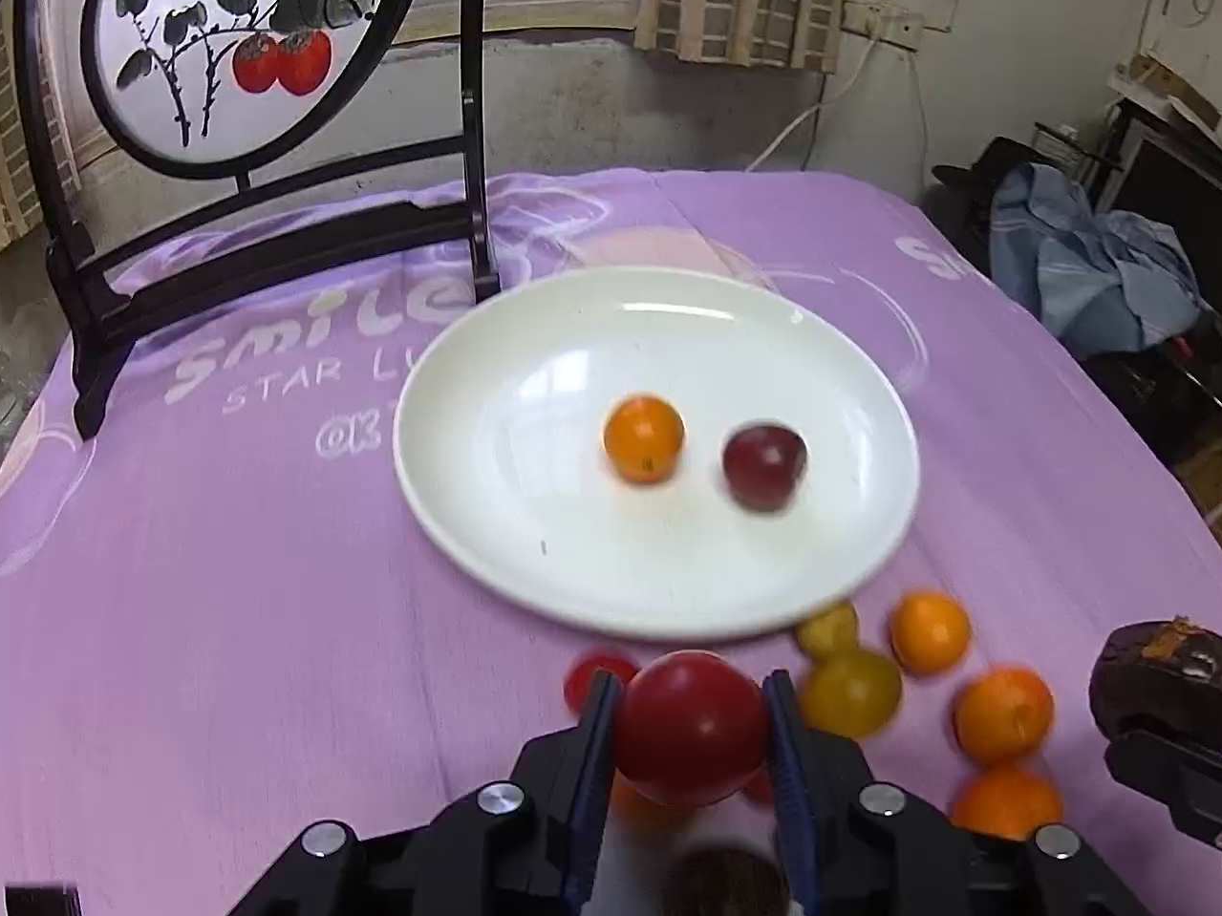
Query: In a y-up frame laid over the photo, is the y component of the offset vector from the dark red plum toward the round red tomato at [692, 727] positive or negative?
Result: negative
Query: Which image half, right or left, should the arm drop a lid in so it is on the other side from the yellow-green fruit at [849, 692]?
Result: left
Query: Pulled directly away from the camera, would the yellow-green fruit at [849, 692] lead the way ahead of the round red tomato at [692, 727]?
Result: yes
Query: If you ran np.flipud on the photo, which side would the yellow-green fruit at [849, 692] appear on, left or right?
Result: right
